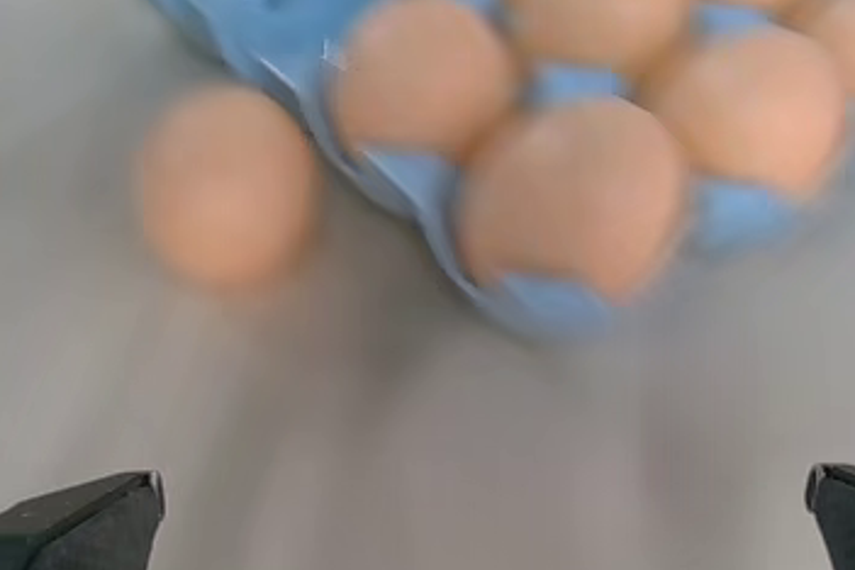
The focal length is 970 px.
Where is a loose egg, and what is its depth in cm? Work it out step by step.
Position in the image: (230, 183)
Edge pixels: (203, 286), (251, 92)
Apparent size = √((251 - 203)² + (286 - 92)²) = 200 px
True size ≈ 4.3 cm
Distance = focal length × true size / apparent size = 970 × 4.3 / 200 = 20.9 cm
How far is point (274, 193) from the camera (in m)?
0.205
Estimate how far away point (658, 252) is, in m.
0.187
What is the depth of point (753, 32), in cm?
21.0
